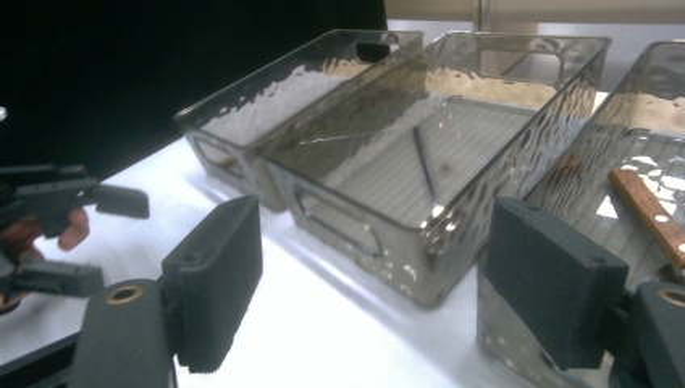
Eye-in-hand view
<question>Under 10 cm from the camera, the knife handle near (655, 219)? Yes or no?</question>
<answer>no</answer>
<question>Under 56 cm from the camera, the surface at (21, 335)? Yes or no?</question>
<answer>yes</answer>
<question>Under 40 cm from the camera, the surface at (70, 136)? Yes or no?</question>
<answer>no</answer>
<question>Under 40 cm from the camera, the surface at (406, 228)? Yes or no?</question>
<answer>yes</answer>
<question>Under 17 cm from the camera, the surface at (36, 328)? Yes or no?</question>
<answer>no</answer>
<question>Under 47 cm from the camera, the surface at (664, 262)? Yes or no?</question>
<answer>yes</answer>
